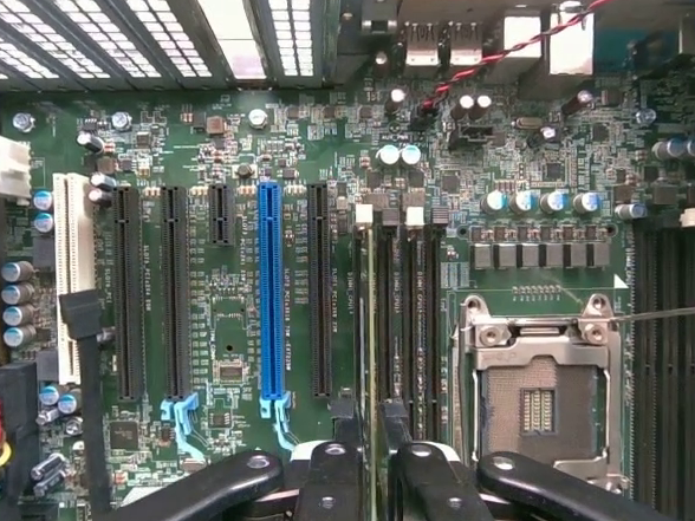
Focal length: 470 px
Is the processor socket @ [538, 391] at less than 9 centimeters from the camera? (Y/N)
N
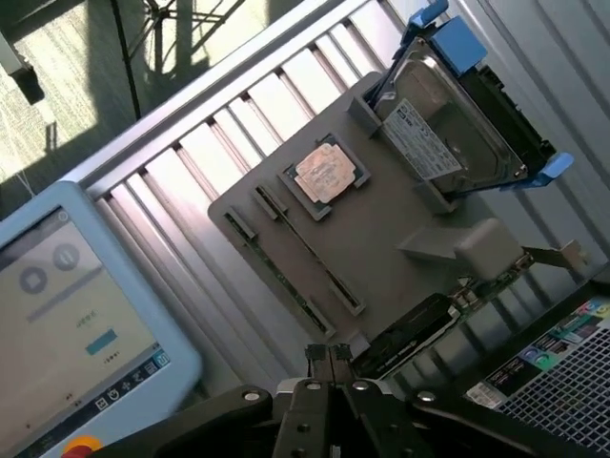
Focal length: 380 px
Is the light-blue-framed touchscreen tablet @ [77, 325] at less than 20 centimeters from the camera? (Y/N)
N
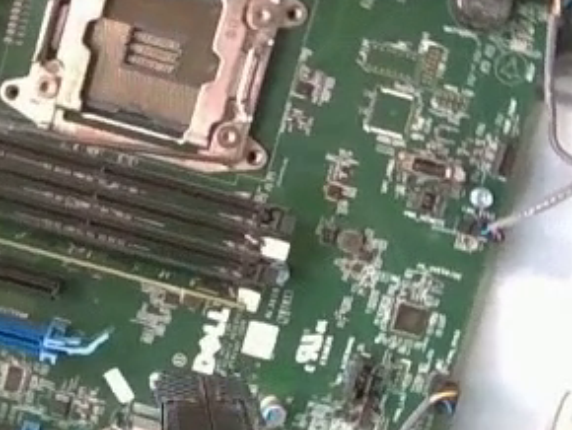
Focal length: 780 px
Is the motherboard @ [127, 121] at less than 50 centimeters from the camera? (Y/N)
Y
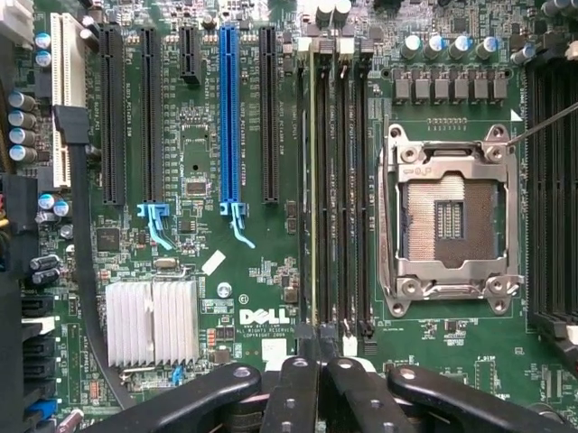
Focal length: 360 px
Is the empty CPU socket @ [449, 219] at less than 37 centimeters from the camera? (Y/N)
Y
